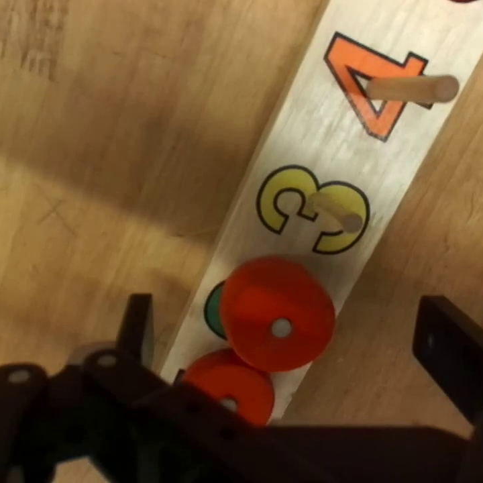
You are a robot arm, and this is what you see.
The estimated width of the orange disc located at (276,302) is 4.0 cm.
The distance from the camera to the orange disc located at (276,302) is 16.1 cm.
